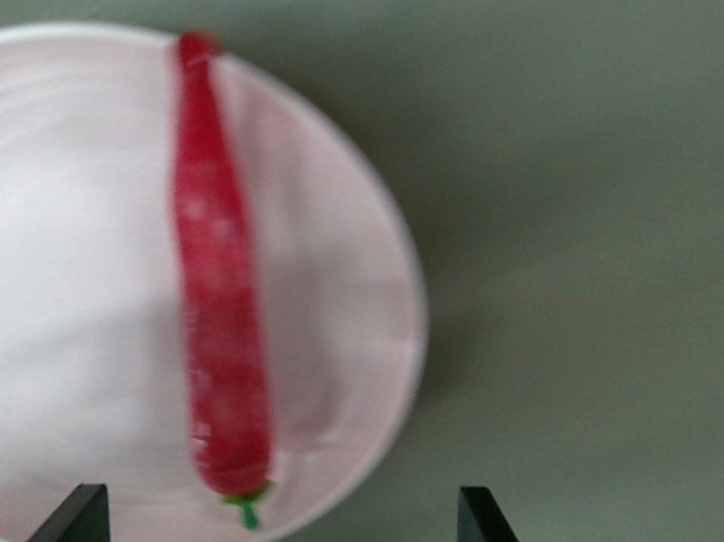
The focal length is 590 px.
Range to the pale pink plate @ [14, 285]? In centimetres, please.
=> 19.6 cm
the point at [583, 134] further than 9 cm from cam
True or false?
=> True
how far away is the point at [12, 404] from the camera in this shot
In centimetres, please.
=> 21.2 cm
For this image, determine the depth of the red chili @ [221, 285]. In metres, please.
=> 0.176 m
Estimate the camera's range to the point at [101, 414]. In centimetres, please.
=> 22.0 cm
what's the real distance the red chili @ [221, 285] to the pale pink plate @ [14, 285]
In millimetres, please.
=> 80 mm
